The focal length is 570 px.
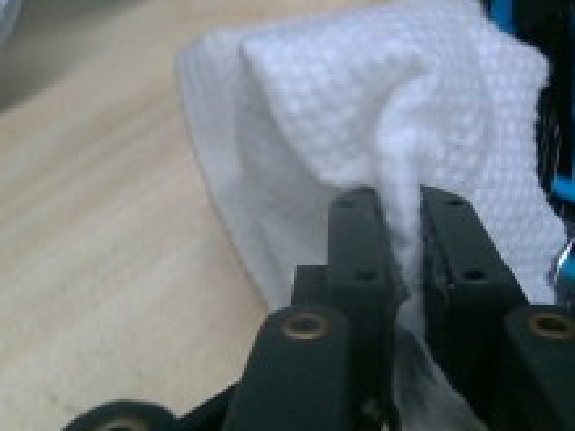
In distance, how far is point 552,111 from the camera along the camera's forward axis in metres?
0.15

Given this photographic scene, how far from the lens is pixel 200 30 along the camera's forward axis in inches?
6.97

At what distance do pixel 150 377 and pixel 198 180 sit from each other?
2.04 inches

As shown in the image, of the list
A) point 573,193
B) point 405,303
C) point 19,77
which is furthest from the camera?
point 19,77

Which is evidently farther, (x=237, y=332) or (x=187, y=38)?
(x=187, y=38)

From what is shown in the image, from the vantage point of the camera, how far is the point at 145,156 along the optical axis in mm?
156

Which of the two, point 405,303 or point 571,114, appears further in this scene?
point 571,114

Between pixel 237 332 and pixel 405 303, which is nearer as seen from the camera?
pixel 405 303

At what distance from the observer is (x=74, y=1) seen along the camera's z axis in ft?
0.56

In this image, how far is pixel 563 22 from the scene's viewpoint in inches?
6.64

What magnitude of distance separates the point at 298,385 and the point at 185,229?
4.05 inches

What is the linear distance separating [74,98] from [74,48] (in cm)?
1.7

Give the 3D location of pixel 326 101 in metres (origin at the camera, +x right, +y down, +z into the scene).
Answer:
(0.006, -0.017, 0.086)

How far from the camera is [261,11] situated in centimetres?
18.5

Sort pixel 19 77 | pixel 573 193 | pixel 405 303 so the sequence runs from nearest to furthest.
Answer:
pixel 405 303
pixel 573 193
pixel 19 77

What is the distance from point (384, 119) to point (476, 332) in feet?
0.11

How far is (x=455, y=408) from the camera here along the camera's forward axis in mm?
76

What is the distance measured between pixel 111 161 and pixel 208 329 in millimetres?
51

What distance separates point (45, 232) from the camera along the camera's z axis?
0.470 feet

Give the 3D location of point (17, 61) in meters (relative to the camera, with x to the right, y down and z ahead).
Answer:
(-0.073, -0.042, 0.161)

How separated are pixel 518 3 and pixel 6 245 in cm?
15.2

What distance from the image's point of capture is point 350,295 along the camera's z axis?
0.07 meters

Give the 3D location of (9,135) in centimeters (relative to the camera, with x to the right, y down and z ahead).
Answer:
(-7.0, -2.1, 15.2)
